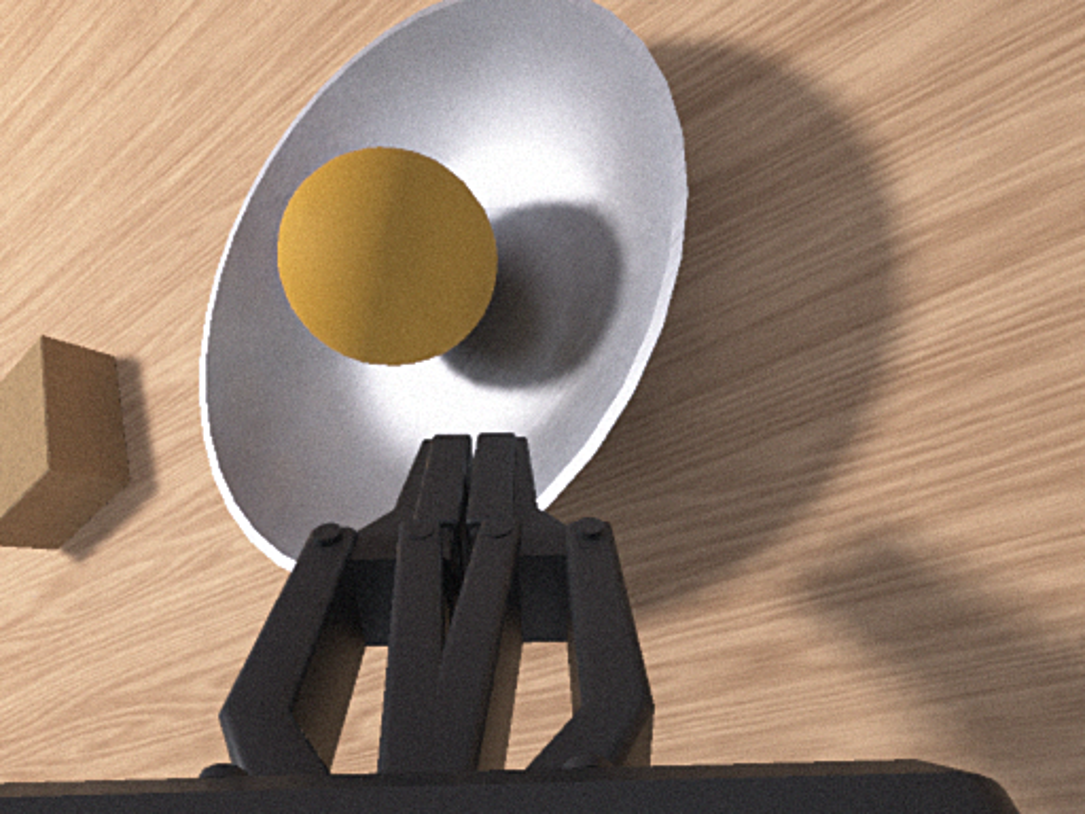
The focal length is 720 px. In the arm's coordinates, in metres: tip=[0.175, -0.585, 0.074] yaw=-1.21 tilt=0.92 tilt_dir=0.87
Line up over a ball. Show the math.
Ball: pixel (386, 257)
Spot straight below the gripper: (542, 493)
Error right in the picture ~ -0.034 m
Error up in the picture ~ 0.065 m
Picture right, in the arm's axes = (cos(yaw), sin(yaw)) = (cos(-1.21), sin(-1.21)) = (0.353, -0.936)
Picture up, in the arm's axes = (-sin(yaw), cos(yaw)) = (0.936, 0.353)
Move = error right * picture right + error up * picture up = -0.034 * (0.353, -0.936) + 0.065 * (0.936, 0.353) = (0.049, 0.055) m
Target = tip + move = (0.175, -0.585) + (0.049, 0.055) = (0.224, -0.530) m
Distance to move = sqrt(0.049**2 + 0.055**2) = 0.074 m
Lined up to begin with (within 0.02 m)? 0.074 >= 0.02, so no
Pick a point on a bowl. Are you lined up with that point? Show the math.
Bowl: pixel (566, 270)
Spot straight below the gripper: (542, 493)
Error right in the picture ~ -0.010 m, ignoring height (the point only appears right of the landing spot because of the viewpoint)
Error up in the picture ~ 0.079 m
Picture right, in the arm's axes = (cos(yaw), sin(yaw)) = (cos(-1.21), sin(-1.21)) = (0.353, -0.936)
Picture up, in the arm's axes = (-sin(yaw), cos(yaw)) = (0.936, 0.353)
Move = error right * picture right + error up * picture up = -0.010 * (0.353, -0.936) + 0.079 * (0.936, 0.353) = (0.070, 0.037) m
Target = tip + move = (0.175, -0.585) + (0.070, 0.037) = (0.245, -0.548) m
Distance to move = sqrt(0.070**2 + 0.037**2) = 0.079 m
Lined up (within 0.02 m)? 0.079 >= 0.02, so no
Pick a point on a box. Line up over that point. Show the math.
Box: pixel (58, 444)
Spot straight below the gripper: (542, 493)
Error right in the picture ~ -0.265 m
Error up in the picture ~ 0.054 m
Picture right, in the arm's axes = (cos(yaw), sin(yaw)) = (cos(-1.21), sin(-1.21)) = (0.353, -0.936)
Picture up, in the arm's axes = (-sin(yaw), cos(yaw)) = (0.936, 0.353)
Move = error right * picture right + error up * picture up = -0.265 * (0.353, -0.936) + 0.054 * (0.936, 0.353) = (-0.043, 0.267) m
Target = tip + move = (0.175, -0.585) + (-0.043, 0.267) = (0.132, -0.318) m
Distance to move = sqrt((-0.043)**2 + 0.267**2) = 0.270 m
Lined up to begin with (within 0.02 m)? 0.270 >= 0.02, so no
